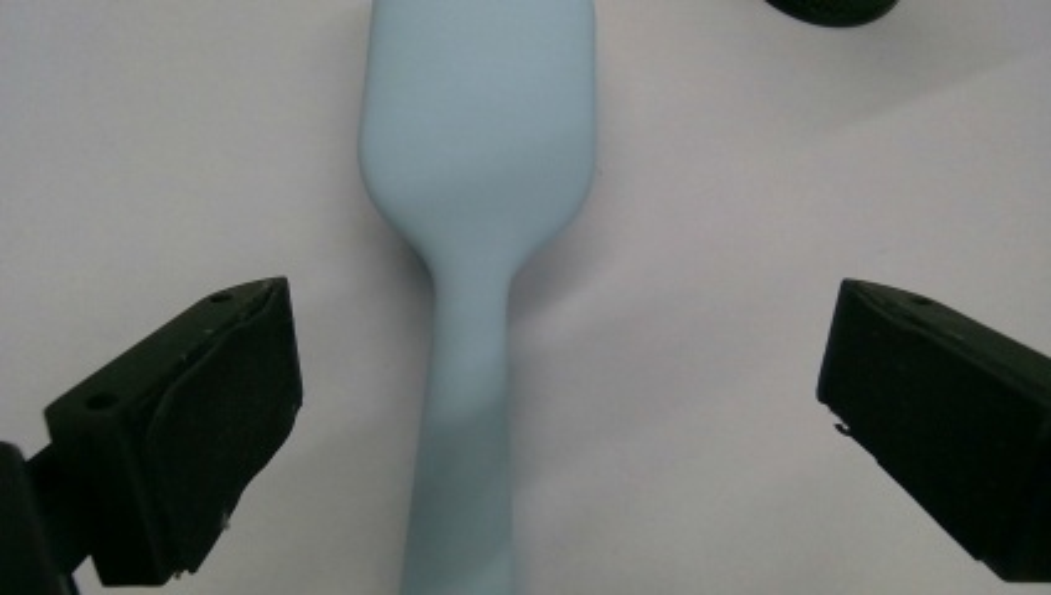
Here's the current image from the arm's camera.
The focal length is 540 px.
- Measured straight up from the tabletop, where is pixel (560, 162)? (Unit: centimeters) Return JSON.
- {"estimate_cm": 3.4}
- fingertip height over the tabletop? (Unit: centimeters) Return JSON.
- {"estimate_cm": 6.7}
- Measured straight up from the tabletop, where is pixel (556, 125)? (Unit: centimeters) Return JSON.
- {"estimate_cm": 3.6}
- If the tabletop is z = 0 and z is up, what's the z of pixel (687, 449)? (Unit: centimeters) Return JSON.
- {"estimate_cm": 0.0}
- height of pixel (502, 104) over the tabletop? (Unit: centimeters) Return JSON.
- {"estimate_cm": 3.8}
